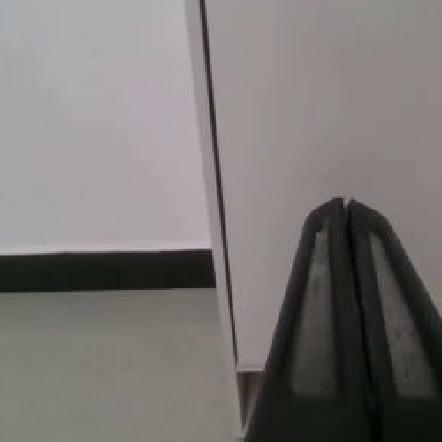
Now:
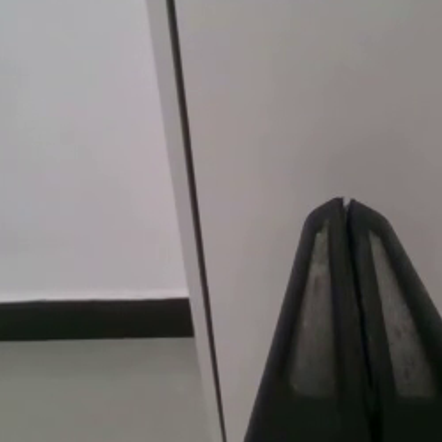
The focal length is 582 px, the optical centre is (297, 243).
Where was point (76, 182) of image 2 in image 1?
[103, 139]
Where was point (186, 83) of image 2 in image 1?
[216, 17]
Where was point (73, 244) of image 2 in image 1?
[98, 197]
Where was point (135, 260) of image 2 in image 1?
[153, 212]
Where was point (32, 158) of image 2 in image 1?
[64, 116]
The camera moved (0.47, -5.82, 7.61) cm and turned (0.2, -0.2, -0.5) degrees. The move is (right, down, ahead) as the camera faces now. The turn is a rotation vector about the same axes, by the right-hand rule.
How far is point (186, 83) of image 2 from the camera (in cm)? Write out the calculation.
Match in image 1: (216, 17)
Lens distortion: small
Corrected for the turn = (216, 17) rotated by (-0.2, 0.2, 0.5) degrees = (220, 19)
Parallax in y = 19 − 83 = -64 px
Pixels from centre = 19 − 243 = -224 px
Depth = (focal length × move down − pixels from centre × move ahead) ÷ parallax = (582 × (-5.82) − (-224) × 7.61) ÷ (-64) = (-3387.24 − (-1704.64)) ÷ (-64) = -1682.6 ÷ (-64) = 26.3 cm
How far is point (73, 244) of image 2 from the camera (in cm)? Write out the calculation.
Match in image 1: (98, 197)
Lens distortion: small
Corrected for the turn = (98, 197) rotated by (-0.2, 0.2, 0.5) degrees = (101, 197)
Parallax in y = 197 − 244 = -47 px
Pixels from centre = 197 − 243 = -46 px
Depth = (focal length × move down − pixels from centre × move ahead) ÷ parallax = (582 × (-5.82) − (-46) × 7.61) ÷ (-47) = (-3387.24 − (-350.06)) ÷ (-47) = -3037.18 ÷ (-47) = 64.6 cm
